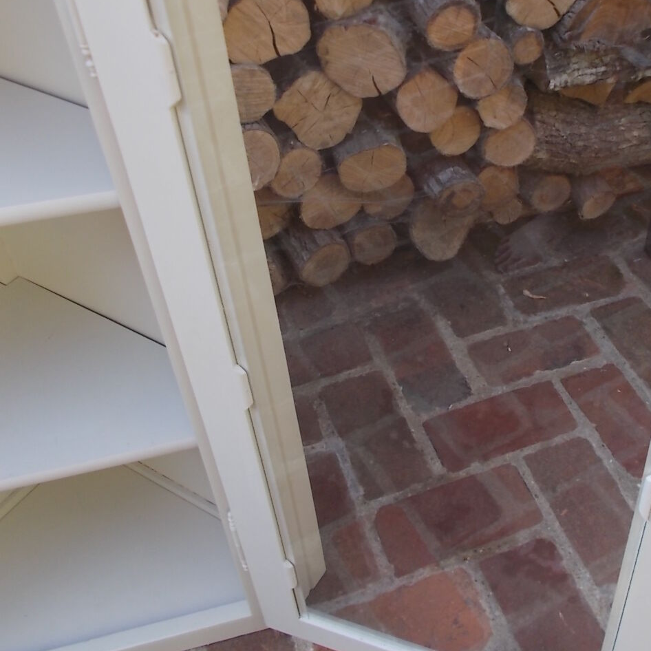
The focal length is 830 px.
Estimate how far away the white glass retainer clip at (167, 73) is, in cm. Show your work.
Endpoints: (159, 32), (175, 107)
True span ≈ 4.4 cm
Apparent span = √((175 - 159)² + (107 - 32)²) = 77 px
Distance from the camera = focal length · true span / apparent span = 830 · 4.4 / 77 = 47.4 cm
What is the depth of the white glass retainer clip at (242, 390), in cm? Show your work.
Endpoints: (237, 364), (249, 410)
True span ≈ 3.7 cm
Apparent span = √((249 - 237)² + (410 - 364)²) = 48 px
Distance from the camera = focal length · true span / apparent span = 830 · 3.7 / 48 = 64.0 cm
